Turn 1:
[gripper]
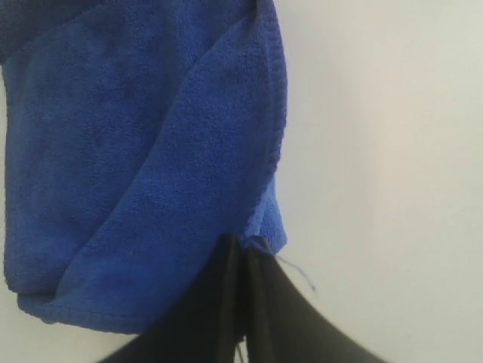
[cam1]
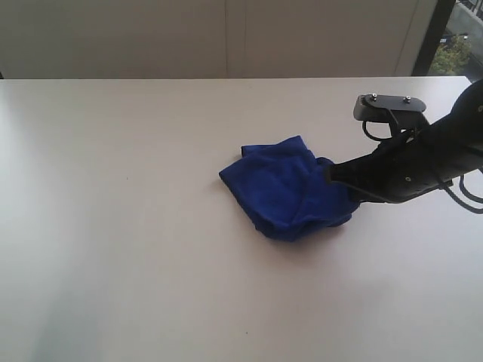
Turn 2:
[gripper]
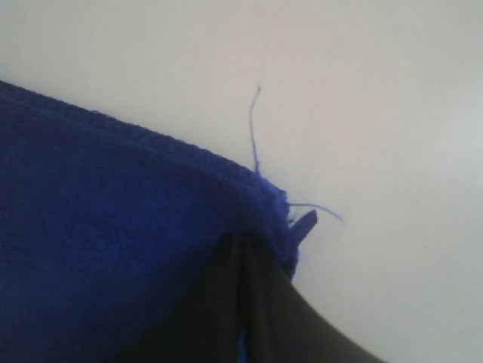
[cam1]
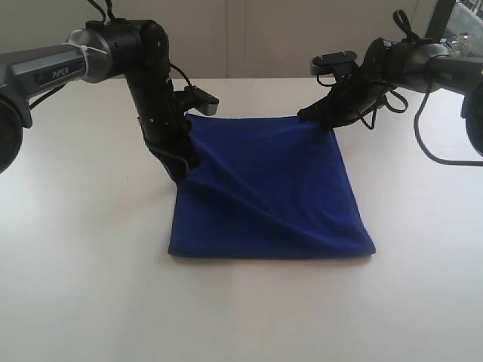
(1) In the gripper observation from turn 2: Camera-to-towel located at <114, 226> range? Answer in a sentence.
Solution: The towel located at <114, 226> lies at roughly 4.9 in from the camera.
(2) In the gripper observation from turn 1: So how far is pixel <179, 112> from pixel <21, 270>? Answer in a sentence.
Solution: A string stretched from pixel <179, 112> to pixel <21, 270> would measure 4.0 in.
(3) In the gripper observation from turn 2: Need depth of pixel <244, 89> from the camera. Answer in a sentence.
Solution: The distance between the lens and pixel <244, 89> is 5.5 in.
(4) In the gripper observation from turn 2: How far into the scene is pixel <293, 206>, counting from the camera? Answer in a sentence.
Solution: The camera is separated from pixel <293, 206> by 5.1 in.
